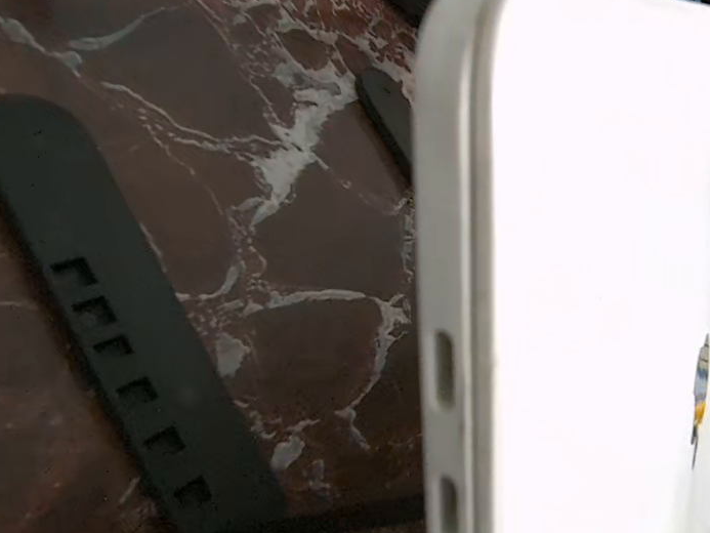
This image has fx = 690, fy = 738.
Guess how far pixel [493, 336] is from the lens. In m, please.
0.071 metres
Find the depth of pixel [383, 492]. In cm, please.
22.7 centimetres
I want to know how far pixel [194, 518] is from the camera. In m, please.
0.181 metres
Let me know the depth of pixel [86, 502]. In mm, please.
173 millimetres
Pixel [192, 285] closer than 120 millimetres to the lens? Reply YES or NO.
NO
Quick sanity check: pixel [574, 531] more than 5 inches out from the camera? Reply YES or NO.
NO
